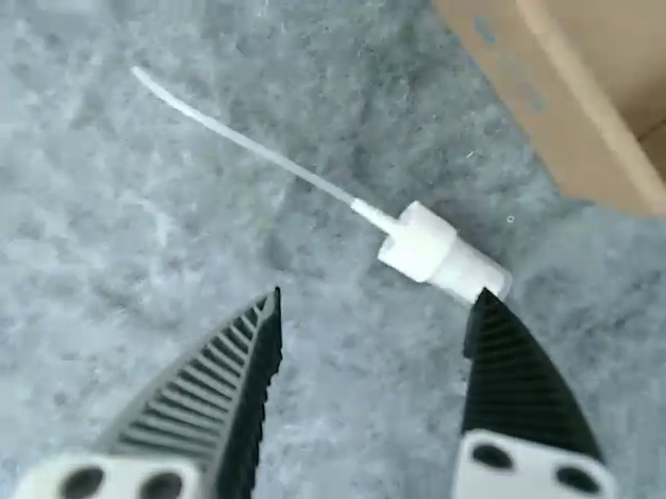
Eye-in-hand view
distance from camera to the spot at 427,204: 16.0 cm
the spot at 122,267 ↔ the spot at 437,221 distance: 11.4 cm
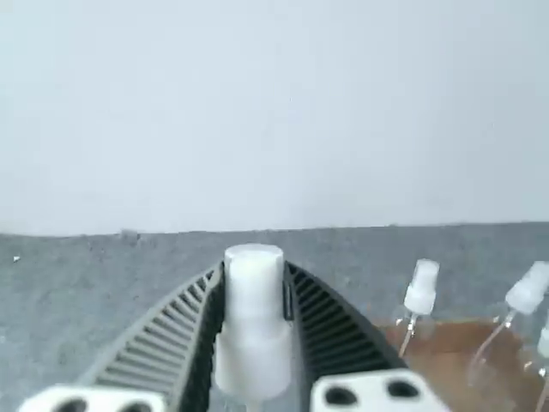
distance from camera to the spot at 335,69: 44.5 cm
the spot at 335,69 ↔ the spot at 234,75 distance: 11.7 cm
